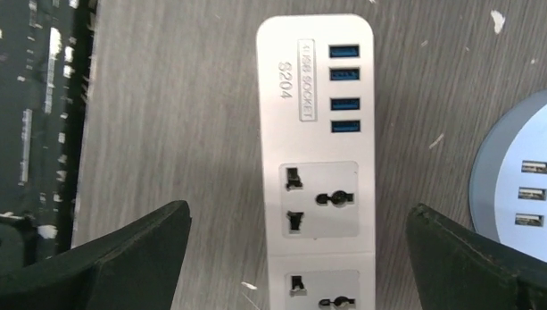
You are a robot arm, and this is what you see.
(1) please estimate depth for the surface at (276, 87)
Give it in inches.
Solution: around 6.4 in
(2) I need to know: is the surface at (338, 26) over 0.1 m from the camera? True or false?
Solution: true
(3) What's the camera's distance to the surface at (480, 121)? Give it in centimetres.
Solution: around 18.8 cm
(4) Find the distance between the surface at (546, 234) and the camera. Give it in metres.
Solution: around 0.162 m
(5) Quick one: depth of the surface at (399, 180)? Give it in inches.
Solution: around 7.6 in
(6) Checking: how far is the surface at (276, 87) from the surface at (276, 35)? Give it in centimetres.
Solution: around 2.1 cm
